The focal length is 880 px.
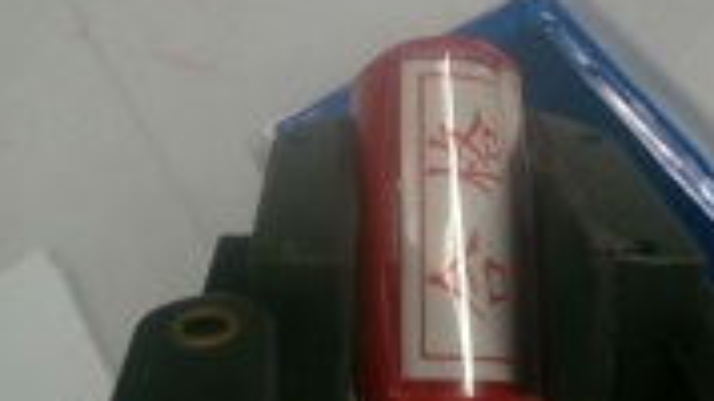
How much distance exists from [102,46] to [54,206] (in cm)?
5.1

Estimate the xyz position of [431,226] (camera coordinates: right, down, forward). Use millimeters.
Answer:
(8, 3, 91)

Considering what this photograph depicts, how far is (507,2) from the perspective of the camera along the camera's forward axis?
0.748 feet

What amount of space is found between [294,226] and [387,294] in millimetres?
14

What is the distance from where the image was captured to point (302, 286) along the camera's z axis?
0.076m

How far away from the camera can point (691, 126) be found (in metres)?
0.229

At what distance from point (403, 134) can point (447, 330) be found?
0.022 m

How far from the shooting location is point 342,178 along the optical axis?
3.63 inches

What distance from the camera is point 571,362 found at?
0.266ft

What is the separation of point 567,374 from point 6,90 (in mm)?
203

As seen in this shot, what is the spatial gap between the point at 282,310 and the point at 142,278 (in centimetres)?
14.7

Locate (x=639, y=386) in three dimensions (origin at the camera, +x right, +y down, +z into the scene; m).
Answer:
(0.024, 0.016, 0.076)

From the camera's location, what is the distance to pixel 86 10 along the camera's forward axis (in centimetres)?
25.3

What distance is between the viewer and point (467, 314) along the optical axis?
3.46 inches

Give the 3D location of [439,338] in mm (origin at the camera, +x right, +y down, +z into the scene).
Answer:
(8, 13, 87)

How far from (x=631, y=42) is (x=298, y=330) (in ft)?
0.631

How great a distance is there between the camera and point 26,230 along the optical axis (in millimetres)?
222

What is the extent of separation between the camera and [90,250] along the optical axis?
0.219 m
